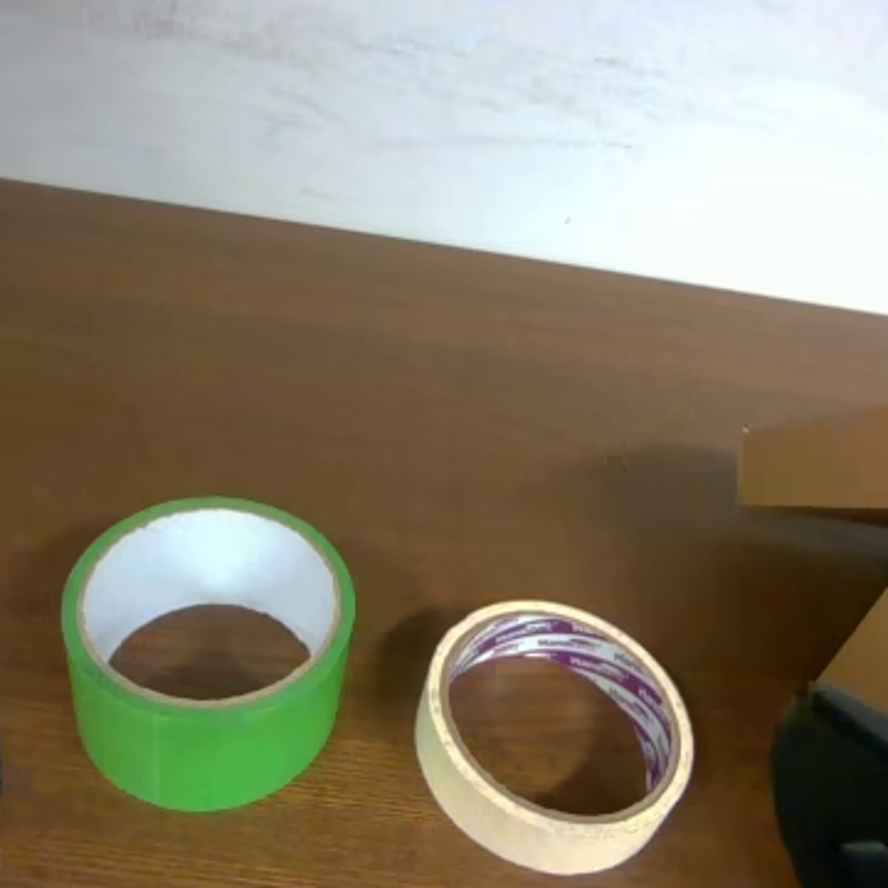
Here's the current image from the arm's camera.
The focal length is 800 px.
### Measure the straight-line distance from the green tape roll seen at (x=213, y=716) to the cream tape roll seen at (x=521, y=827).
They're about 9.6 centimeters apart.

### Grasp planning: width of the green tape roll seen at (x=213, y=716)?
I'd estimate 7.8 centimeters.

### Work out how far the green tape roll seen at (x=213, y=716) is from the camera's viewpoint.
Its depth is about 21.6 centimeters.

